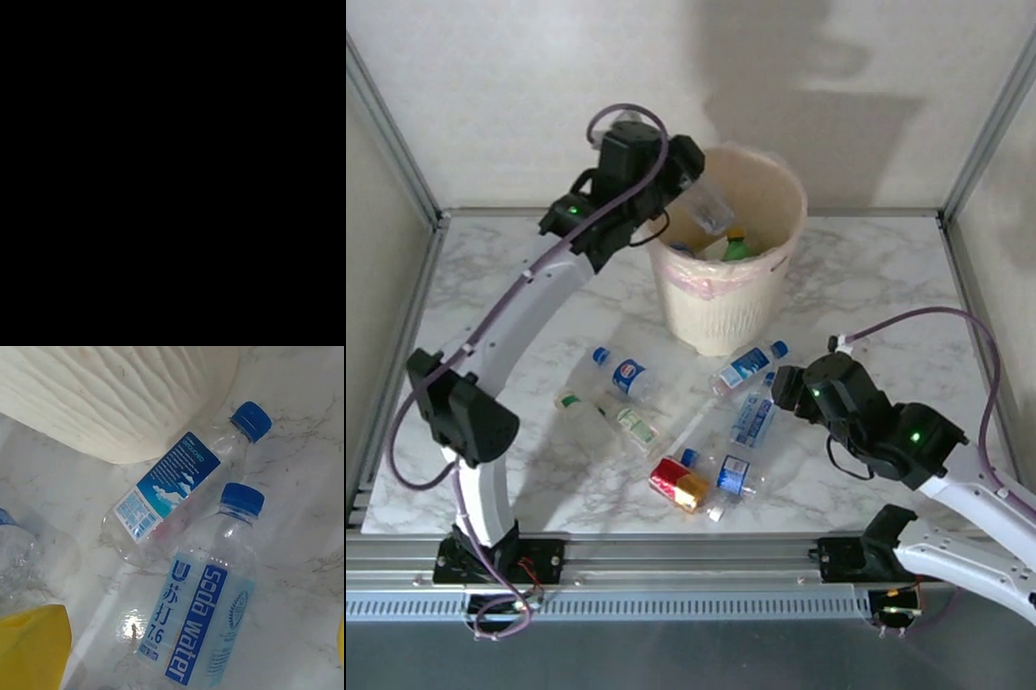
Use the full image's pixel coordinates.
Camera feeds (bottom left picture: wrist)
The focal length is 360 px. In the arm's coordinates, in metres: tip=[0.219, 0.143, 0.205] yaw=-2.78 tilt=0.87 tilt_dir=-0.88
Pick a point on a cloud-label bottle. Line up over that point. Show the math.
Cloud-label bottle: at (177, 482)
Spot straight below the gripper: (298, 628)
Error right in the image ≈ -0.075 m
Error up in the image ≈ 0.104 m
Image right, in the arm's axes = (cos(yaw), sin(yaw)) = (cos(-2.78), sin(-2.78)) = (-0.935, -0.354)
Image up, in the arm's axes = (-sin(yaw), cos(yaw)) = (0.354, -0.935)
Move = error right · image right + error up · image up = -0.075 · (-0.935, -0.354) + 0.104 · (0.354, -0.935) = (0.107, -0.071) m
New position = tip + move = (0.219, 0.143) + (0.107, -0.071) = (0.326, 0.072) m
Length of the move = √(0.107² + (-0.071)²) = 0.128 m
Lined up to begin with (within 0.02 m)? 0.128 ≥ 0.02, so no
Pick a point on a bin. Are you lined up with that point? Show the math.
Bin: at (95, 351)
Spot straight below the gripper: (298, 628)
Error right in the image ≈ -0.085 m
Error up in the image ≈ 0.153 m
Image right, in the arm's axes = (cos(yaw), sin(yaw)) = (cos(-2.78), sin(-2.78)) = (-0.935, -0.354)
Image up, in the arm's axes = (-sin(yaw), cos(yaw)) = (0.354, -0.935)
Move = error right · image right + error up · image up = -0.085 · (-0.935, -0.354) + 0.153 · (0.354, -0.935) = (0.134, -0.113) m
New position = tip + move = (0.219, 0.143) + (0.134, -0.113) = (0.353, 0.030) m
Length of the move = √(0.134² + (-0.113)²) = 0.175 m
Lined up (within 0.02 m)? 0.175 ≥ 0.02, so no
